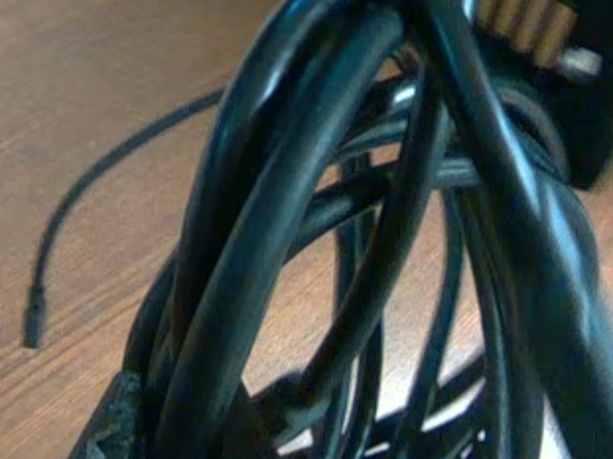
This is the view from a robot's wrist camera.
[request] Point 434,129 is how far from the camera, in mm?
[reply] 98 mm.
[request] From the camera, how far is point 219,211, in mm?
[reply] 88 mm.
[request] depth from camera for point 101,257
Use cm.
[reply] 48.0 cm.
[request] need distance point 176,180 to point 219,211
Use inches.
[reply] 18.3 in.
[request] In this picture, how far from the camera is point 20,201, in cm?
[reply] 47.7 cm.
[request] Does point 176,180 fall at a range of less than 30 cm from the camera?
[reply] Nope.
